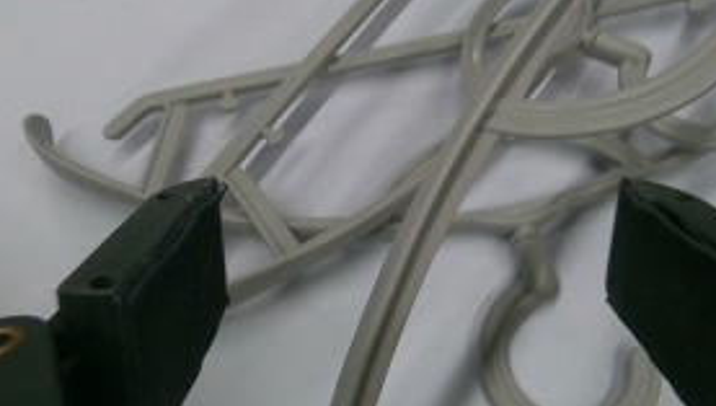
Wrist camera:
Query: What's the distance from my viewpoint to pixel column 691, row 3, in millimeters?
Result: 266 millimeters
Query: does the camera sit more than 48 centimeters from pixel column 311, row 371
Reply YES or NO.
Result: NO
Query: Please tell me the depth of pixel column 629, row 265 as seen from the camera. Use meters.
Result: 0.095 meters
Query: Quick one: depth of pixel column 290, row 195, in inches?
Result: 9.9 inches
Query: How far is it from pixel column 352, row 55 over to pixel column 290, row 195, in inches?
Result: 3.0 inches
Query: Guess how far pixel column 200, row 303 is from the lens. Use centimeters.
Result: 8.9 centimeters
